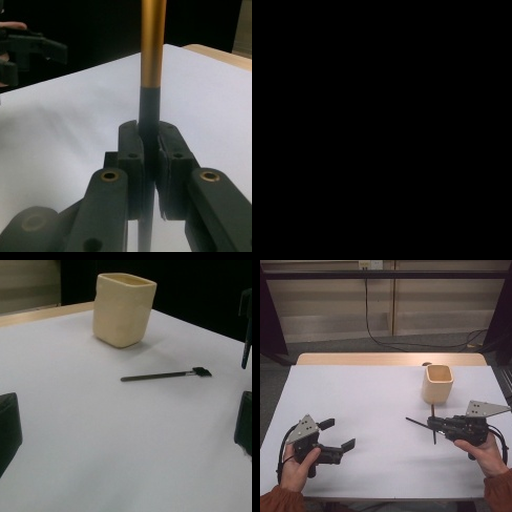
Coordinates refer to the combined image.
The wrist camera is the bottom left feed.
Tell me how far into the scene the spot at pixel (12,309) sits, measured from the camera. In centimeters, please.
150 centimeters
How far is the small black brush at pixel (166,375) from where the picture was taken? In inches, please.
14 inches
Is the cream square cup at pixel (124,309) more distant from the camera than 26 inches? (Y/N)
N
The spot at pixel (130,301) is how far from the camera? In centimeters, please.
36 centimeters
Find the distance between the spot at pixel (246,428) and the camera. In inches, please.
3 inches
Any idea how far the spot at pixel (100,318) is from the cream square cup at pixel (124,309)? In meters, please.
0.05 meters
